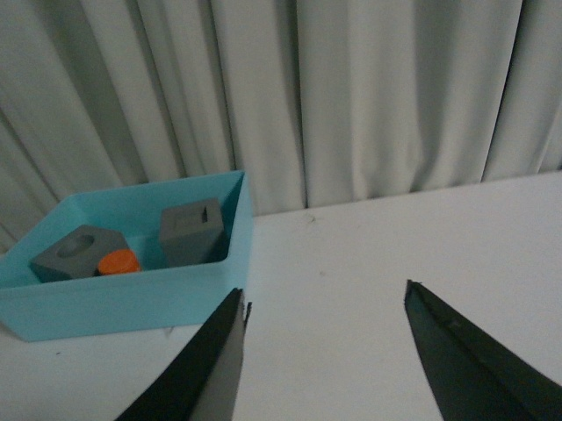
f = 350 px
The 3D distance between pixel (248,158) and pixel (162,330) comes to 28.4 centimetres.
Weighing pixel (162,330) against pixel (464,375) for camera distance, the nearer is pixel (464,375).
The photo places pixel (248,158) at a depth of 56.1 centimetres.
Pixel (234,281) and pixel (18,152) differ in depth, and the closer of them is pixel (234,281).
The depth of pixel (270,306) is 45.5 centimetres.
